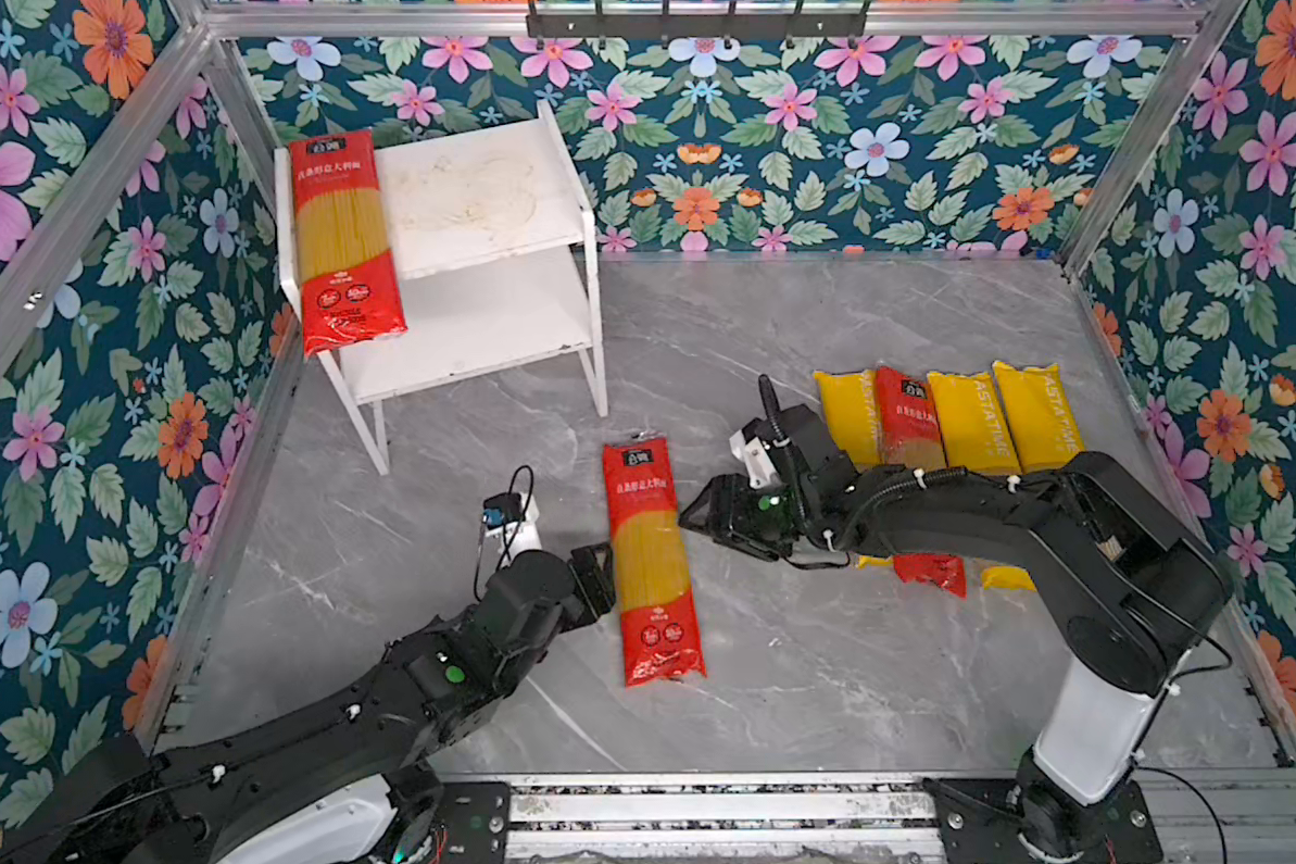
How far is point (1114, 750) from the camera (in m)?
0.58
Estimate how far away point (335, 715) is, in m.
0.55
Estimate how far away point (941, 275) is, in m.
1.23
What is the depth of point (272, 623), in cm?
89.5
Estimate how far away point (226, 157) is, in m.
1.05
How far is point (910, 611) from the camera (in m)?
0.89
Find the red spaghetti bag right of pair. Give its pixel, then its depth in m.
(348, 278), 0.721 m
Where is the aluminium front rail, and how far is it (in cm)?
(891, 825), 76.4 cm
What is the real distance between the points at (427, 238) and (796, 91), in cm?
53.7
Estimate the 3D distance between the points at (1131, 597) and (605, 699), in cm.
53.6
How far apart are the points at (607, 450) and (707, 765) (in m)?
0.37
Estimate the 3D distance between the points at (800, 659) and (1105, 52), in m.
0.82
